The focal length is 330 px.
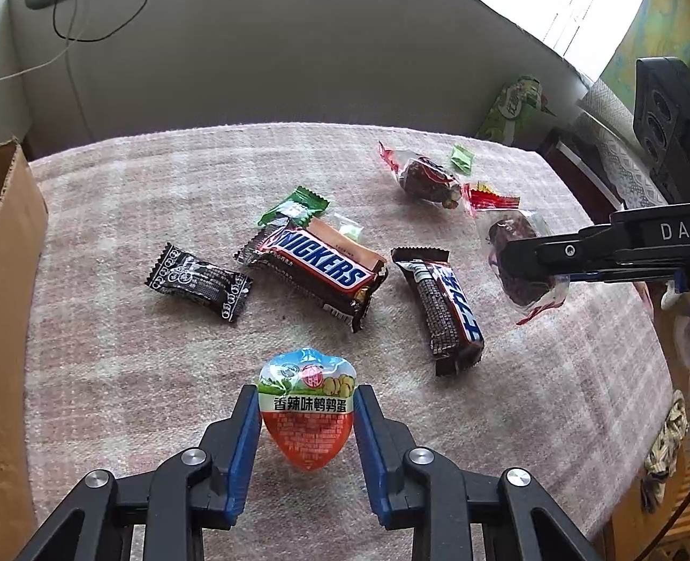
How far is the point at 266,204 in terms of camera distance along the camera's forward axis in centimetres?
20.7

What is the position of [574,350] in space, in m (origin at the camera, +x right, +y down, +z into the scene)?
(0.191, 0.051, 0.218)

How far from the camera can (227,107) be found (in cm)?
57.2

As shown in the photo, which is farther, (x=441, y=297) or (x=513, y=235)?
(x=441, y=297)

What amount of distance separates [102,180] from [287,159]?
141 millimetres

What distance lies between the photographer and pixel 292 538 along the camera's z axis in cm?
10.6

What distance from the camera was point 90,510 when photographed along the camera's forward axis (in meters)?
0.04

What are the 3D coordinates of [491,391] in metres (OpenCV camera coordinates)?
(0.090, 0.064, 0.176)

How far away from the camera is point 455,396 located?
167 millimetres

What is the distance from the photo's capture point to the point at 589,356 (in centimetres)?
22.1

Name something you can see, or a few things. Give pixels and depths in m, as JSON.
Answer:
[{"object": "orange quail-egg pack", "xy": [306, 409], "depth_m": 0.112}, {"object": "black candy", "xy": [199, 280], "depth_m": 0.153}, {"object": "pink checked tablecloth", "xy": [126, 382], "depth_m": 0.122}]

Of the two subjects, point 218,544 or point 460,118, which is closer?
point 218,544

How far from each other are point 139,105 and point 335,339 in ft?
2.00

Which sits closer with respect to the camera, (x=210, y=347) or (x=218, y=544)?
(x=218, y=544)

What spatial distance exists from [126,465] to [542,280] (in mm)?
209

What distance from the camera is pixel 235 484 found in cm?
6.6

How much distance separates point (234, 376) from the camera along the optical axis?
0.464ft

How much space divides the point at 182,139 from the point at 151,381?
7.58 inches
